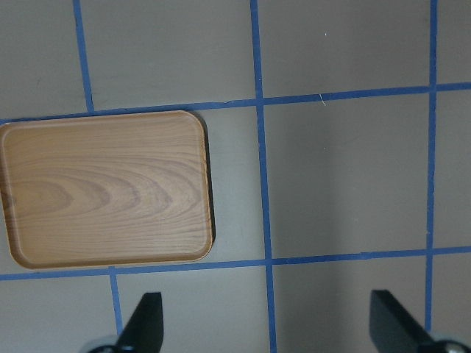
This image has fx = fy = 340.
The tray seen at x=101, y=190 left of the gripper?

yes

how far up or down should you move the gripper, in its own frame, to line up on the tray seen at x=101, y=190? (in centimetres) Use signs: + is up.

0.2

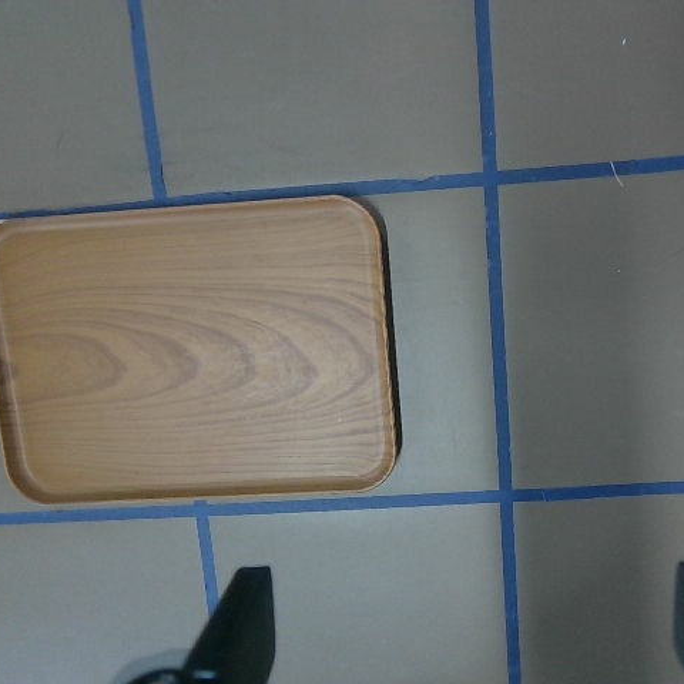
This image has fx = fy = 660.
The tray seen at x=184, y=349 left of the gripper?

yes

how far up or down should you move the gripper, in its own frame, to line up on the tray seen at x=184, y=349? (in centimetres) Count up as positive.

1.7

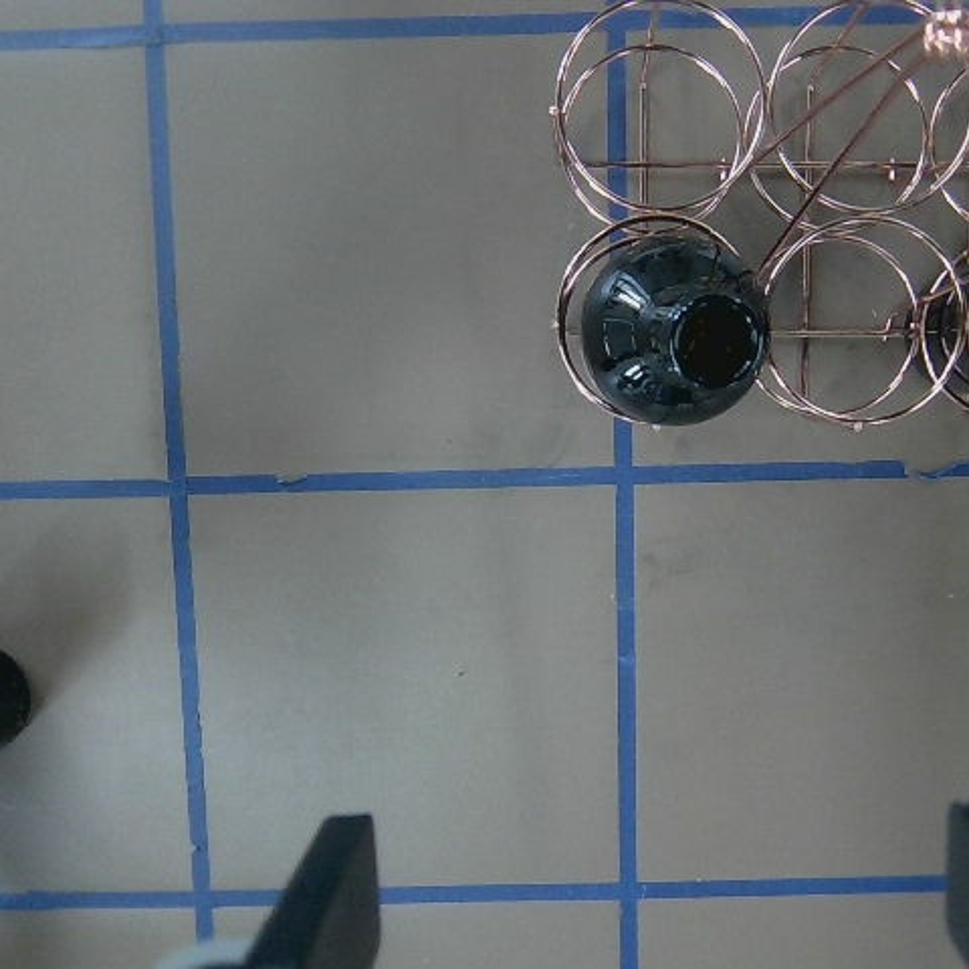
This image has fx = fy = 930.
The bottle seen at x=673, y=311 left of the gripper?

no

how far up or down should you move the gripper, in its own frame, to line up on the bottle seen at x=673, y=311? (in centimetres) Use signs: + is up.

9.7

